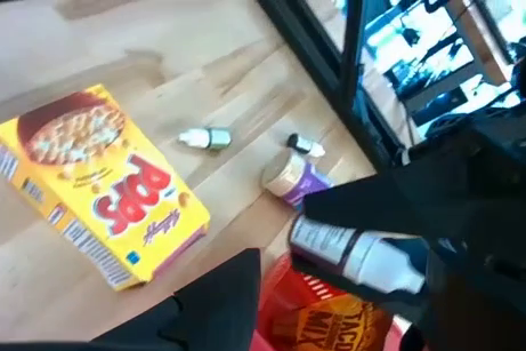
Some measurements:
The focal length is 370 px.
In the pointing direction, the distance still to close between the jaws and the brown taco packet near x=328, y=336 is 145 millimeters.
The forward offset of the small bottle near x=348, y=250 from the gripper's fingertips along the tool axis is 17 millimeters.
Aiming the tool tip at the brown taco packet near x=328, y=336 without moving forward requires 3 millimeters left and 149 millimeters down.
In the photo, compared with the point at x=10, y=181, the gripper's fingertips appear lower.
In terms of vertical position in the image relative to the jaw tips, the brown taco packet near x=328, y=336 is further down.
